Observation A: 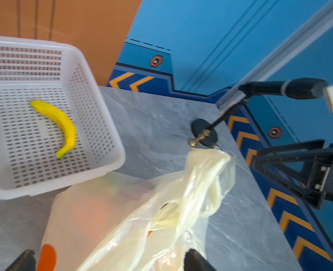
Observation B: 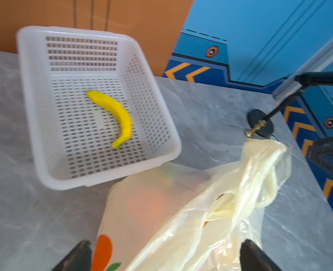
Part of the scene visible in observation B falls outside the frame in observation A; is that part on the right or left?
left

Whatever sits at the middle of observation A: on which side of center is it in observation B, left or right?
right

